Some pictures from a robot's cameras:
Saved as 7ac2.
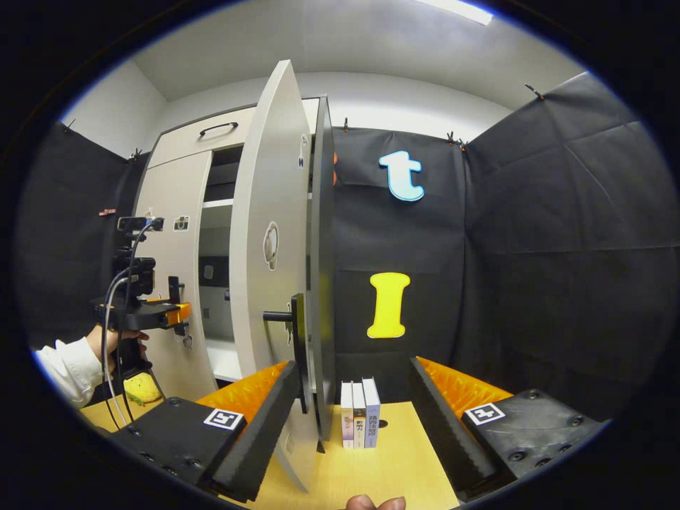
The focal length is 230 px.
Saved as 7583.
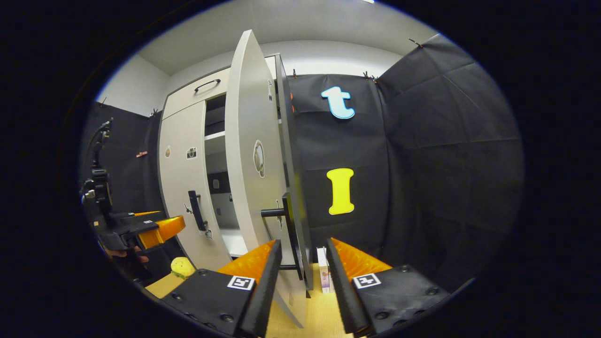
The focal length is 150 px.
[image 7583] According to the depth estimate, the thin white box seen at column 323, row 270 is 30 cm from the camera.
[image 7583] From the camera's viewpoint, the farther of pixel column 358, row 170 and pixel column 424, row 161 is pixel column 358, row 170.
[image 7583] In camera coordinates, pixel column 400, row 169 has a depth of 60 cm.
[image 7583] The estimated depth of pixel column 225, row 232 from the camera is 44 cm.
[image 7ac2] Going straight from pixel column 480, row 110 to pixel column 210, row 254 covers 139 cm.
